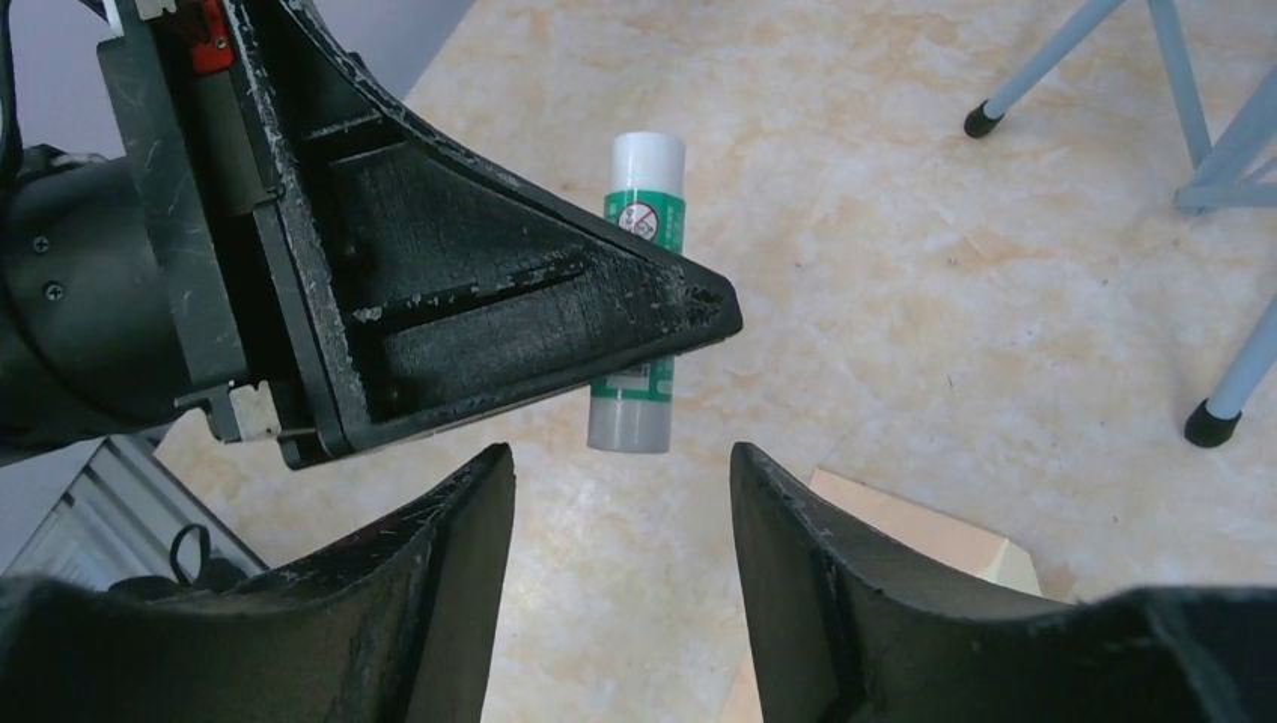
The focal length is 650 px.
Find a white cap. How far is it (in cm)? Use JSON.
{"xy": [649, 154], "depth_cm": 14.8}
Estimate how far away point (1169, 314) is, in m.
0.382
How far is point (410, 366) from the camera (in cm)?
13.3
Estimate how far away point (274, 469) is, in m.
0.549
